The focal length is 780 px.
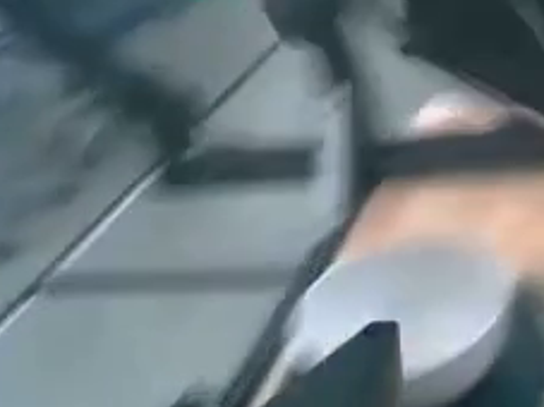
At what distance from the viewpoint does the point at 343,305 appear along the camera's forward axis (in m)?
0.56

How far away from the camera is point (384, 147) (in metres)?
0.89

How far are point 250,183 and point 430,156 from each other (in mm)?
233

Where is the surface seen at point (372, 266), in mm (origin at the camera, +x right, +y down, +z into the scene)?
(75, 46, 564)

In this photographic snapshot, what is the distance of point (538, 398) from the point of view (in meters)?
0.48

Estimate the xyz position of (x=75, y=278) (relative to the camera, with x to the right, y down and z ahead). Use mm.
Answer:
(-666, 270, 2965)

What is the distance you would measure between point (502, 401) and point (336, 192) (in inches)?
14.54

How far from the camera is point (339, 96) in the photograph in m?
0.84

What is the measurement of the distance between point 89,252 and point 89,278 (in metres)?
0.20

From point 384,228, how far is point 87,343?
192.7cm

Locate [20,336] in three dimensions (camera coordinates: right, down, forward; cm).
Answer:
(-77.6, 42.9, 271.3)

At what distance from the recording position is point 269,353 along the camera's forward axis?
2.164ft

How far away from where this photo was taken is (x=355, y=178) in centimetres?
84.4

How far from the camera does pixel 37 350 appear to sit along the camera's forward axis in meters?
2.60

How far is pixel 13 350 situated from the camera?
2653 mm

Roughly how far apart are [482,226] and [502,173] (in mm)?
103

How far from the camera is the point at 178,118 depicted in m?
0.98
